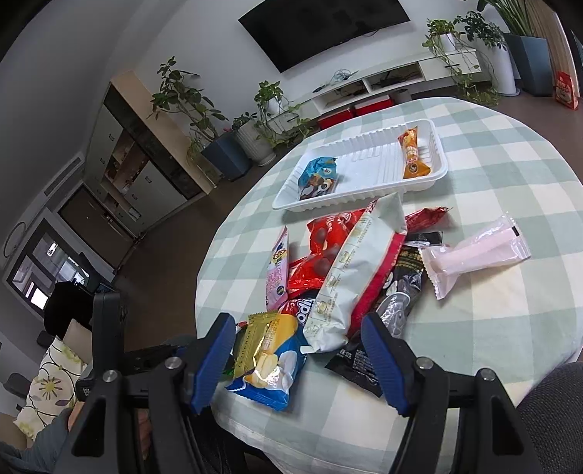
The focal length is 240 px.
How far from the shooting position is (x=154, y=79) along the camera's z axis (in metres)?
2.192

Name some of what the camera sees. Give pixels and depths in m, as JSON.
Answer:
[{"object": "white tray", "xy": [358, 196], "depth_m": 0.311}, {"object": "orange pack", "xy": [411, 154], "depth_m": 0.278}, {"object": "white pack", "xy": [358, 273], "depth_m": 0.182}, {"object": "blue pack", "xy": [319, 173], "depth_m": 0.348}, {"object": "blue-and-yellow pack", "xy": [273, 366], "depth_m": 0.168}, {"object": "pale pink wrapped stick", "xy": [477, 254], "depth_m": 0.148}]

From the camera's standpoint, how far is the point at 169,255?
2.463m

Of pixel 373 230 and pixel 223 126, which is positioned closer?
pixel 373 230

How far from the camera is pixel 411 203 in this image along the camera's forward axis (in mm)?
259

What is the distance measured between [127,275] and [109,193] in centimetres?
197.5

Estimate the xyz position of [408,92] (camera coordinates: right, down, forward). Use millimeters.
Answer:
(992, -1280, 1581)

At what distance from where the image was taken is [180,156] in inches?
109.02

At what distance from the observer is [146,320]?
1795 mm

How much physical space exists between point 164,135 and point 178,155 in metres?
0.359

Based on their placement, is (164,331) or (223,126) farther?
(223,126)

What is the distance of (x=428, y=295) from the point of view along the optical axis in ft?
0.567

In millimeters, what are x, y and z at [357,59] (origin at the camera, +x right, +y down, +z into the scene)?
(577, -1627, 1640)

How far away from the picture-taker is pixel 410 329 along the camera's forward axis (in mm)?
162

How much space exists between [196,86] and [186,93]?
0.574 feet

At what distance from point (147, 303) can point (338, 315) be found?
8.068 ft

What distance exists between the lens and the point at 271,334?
0.196 meters

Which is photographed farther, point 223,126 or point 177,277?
point 223,126
